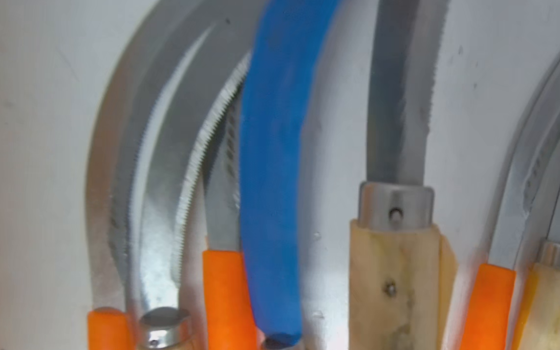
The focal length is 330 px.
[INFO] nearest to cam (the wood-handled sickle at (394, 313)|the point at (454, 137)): the wood-handled sickle at (394, 313)
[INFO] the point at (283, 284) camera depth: 4.6 inches
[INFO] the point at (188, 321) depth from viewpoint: 5.1 inches
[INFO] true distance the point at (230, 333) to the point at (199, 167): 2.2 inches
